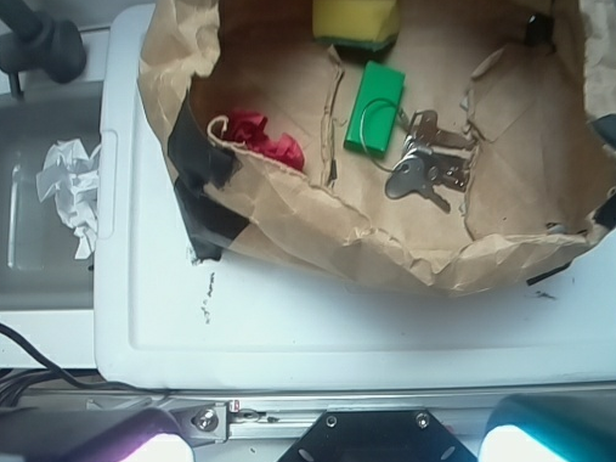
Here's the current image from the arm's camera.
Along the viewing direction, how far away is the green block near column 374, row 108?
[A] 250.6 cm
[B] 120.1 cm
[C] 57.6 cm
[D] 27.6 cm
D
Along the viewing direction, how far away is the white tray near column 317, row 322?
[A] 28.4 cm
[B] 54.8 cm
A
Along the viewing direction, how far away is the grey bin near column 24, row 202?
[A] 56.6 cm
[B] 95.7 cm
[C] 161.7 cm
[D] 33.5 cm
D
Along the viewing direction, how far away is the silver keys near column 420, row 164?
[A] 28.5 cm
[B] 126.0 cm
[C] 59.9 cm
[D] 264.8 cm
A
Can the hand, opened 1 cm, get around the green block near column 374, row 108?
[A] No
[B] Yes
A
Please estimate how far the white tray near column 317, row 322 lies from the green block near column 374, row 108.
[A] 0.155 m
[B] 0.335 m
A
